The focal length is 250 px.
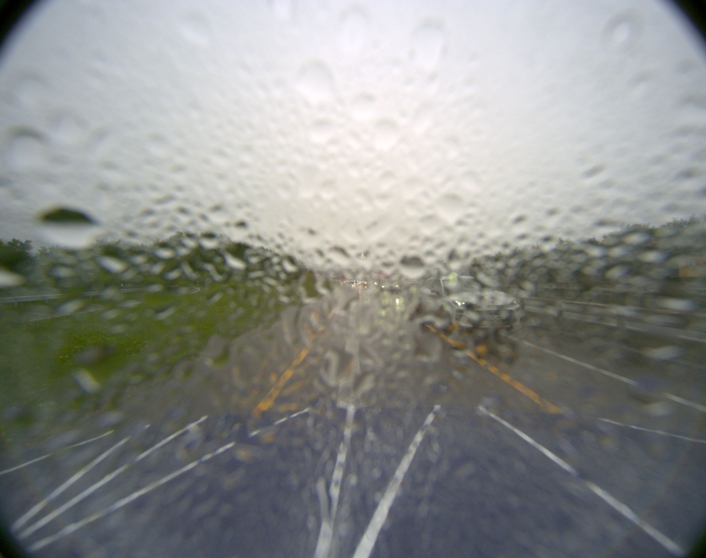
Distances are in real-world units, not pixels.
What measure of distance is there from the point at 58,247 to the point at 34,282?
518cm

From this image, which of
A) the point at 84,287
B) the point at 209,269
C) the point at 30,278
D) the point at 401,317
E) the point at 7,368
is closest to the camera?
the point at 7,368

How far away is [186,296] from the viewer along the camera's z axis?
2092 cm

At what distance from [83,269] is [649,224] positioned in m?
68.7

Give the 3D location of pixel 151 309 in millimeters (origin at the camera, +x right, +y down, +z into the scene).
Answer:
(-10834, 1470, 13256)

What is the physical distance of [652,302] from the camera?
11023mm

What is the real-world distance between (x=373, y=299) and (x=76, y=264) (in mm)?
29743

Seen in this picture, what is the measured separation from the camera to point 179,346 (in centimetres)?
619

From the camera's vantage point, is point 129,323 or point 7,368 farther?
point 129,323

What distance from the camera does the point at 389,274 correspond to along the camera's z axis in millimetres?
74670

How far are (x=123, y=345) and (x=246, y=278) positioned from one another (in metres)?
65.8

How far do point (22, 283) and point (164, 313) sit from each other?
18.1 metres

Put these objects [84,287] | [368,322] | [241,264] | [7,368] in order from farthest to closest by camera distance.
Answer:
[241,264]
[84,287]
[368,322]
[7,368]

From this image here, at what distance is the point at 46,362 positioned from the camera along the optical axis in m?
5.57

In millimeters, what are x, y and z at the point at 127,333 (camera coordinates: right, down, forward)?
(-7531, 1715, 8213)

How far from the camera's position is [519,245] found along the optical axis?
58.2 meters

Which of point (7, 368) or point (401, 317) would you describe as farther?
point (401, 317)

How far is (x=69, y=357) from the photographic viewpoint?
5.82 metres

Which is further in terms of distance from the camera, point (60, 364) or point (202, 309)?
point (202, 309)

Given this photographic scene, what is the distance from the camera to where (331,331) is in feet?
26.4

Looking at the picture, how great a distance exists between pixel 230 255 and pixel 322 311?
205 ft

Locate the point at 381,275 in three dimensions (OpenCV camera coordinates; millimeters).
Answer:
(8198, -2022, 74589)

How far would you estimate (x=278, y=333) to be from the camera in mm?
8008
